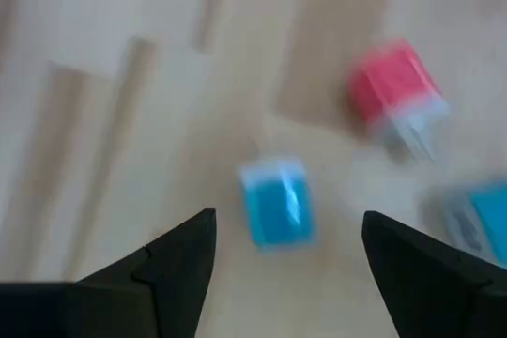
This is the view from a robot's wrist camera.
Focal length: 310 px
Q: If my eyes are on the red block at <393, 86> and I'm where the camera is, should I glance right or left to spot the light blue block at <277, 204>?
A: Left.
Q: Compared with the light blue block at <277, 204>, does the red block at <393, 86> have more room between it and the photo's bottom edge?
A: Yes.
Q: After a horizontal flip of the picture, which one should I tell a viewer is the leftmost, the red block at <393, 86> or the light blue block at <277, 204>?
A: The red block.
